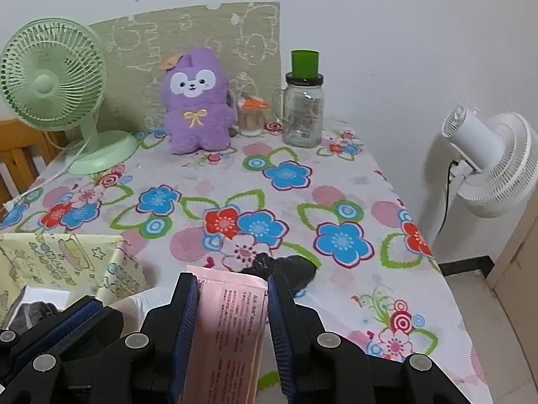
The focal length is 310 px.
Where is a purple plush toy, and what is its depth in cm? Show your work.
Pixel: (193, 93)
Endpoints: (163, 105), (226, 97)
Span in pixels = sqrt((226 - 163)**2 + (105 - 97)**2) = 64 px
True span ~ 12.7 cm
Depth = focal length * true span / span in pixels = 310 * 12.7 / 64 = 61.5 cm
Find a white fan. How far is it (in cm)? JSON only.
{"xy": [483, 185], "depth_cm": 54.6}
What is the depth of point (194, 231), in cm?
41.8
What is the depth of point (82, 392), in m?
0.064
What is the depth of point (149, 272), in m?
0.363
